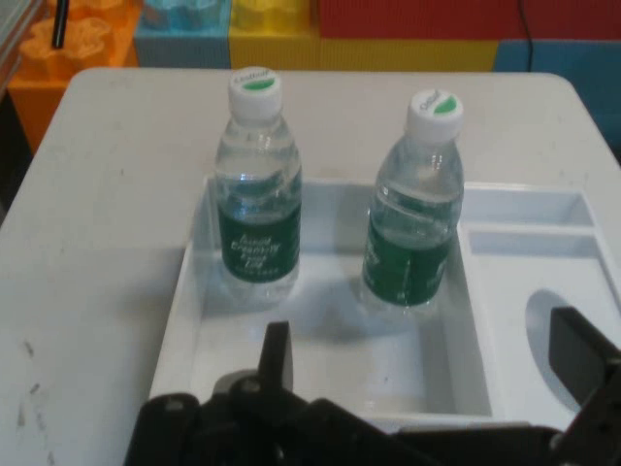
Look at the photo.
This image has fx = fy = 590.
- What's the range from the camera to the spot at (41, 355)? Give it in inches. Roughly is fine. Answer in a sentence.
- The range from the camera to the spot at (41, 355) is 17 in.
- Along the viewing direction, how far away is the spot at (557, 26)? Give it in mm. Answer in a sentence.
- From where the picture was taken, the spot at (557, 26) is about 970 mm away.
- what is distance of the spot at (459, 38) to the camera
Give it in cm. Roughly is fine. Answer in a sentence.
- The spot at (459, 38) lies at roughly 98 cm from the camera.
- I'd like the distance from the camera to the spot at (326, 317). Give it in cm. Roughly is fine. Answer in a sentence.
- The estimated depth of the spot at (326, 317) from the camera is 46 cm.
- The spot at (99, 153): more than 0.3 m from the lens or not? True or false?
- true
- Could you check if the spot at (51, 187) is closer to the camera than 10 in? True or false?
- false
